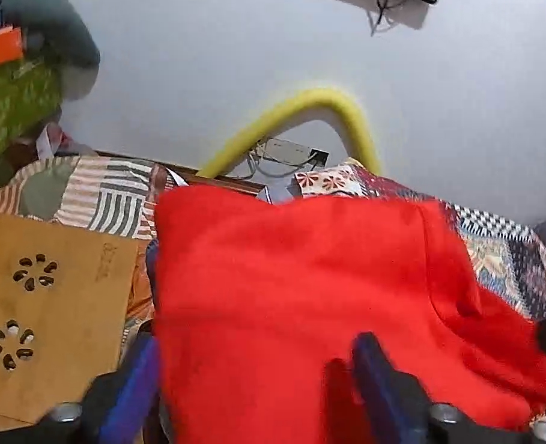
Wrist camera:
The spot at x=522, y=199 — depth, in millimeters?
~1385 mm
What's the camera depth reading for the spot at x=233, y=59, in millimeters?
~1154 mm
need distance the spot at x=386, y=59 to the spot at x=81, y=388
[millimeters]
~1214 mm
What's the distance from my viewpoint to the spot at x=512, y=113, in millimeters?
~1148 mm
